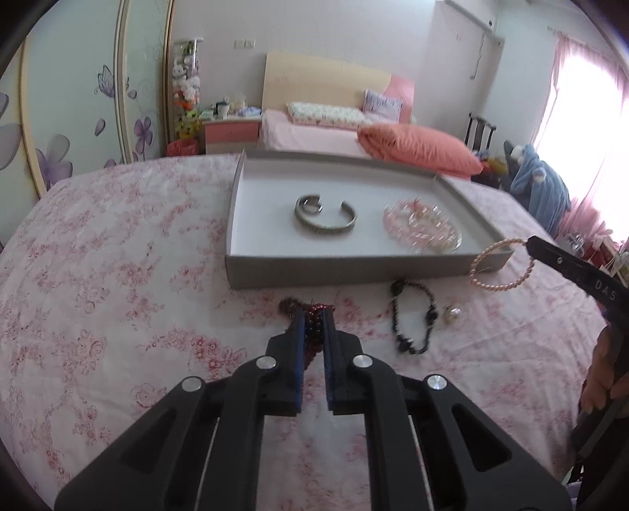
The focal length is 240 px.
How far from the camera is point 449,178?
0.468 m

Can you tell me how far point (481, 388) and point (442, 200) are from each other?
304 millimetres

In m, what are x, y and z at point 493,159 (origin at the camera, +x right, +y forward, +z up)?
(1.739, 1.715, 0.942)

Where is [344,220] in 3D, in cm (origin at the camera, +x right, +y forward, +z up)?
(3.4, 26.0, 4.0)

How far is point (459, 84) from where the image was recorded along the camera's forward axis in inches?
75.02

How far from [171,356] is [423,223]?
29.3 cm

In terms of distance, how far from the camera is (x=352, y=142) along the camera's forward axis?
1.454 m

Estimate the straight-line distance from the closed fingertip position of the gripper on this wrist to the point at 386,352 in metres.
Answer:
0.067

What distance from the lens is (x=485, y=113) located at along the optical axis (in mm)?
2043

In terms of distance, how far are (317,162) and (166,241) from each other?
225 millimetres

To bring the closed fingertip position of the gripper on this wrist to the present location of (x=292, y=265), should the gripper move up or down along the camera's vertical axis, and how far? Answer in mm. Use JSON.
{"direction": "up", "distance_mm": 28}

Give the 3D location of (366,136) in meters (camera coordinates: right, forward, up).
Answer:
(0.343, 1.398, 0.772)

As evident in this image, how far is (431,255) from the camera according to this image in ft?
0.618

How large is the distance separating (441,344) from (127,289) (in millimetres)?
258

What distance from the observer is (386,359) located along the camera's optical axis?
15.2cm

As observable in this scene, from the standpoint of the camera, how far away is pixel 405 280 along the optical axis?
206 millimetres

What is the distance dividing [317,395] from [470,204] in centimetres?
33.1

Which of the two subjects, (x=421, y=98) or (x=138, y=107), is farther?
(x=421, y=98)

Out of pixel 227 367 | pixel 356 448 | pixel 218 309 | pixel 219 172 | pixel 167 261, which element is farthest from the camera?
pixel 219 172

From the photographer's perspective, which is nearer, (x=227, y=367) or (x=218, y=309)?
(x=227, y=367)

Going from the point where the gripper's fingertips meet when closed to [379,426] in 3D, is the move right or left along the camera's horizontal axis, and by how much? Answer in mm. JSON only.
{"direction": "right", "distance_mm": 17}

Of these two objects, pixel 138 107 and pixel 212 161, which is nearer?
pixel 212 161

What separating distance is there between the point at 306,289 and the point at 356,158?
233 millimetres

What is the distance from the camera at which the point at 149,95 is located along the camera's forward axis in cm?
114.8

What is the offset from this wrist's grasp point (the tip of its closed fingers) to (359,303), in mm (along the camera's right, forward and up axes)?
(36, 55, -2)

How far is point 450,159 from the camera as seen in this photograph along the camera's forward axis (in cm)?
114.4

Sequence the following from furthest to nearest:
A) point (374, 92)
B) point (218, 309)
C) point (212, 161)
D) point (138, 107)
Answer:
point (374, 92) > point (138, 107) > point (212, 161) > point (218, 309)
